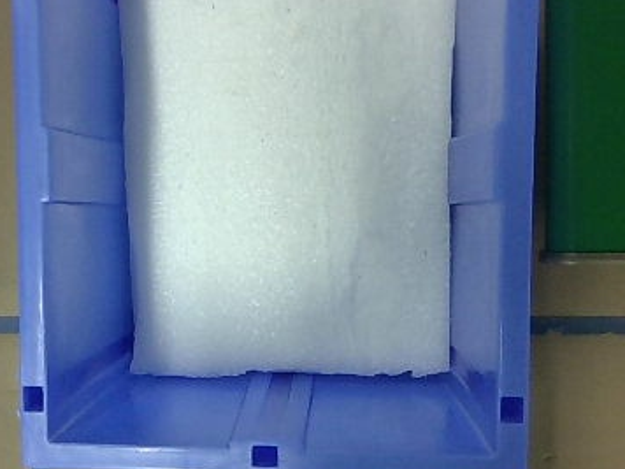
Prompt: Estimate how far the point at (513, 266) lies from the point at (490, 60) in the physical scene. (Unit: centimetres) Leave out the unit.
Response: 8.3

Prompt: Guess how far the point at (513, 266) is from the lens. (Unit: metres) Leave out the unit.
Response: 0.313

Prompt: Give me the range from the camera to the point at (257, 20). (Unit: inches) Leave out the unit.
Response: 16.3

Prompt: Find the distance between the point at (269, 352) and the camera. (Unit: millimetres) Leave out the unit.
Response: 419

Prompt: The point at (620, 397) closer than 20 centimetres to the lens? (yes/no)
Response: No.

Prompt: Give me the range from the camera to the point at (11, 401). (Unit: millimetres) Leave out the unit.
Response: 457

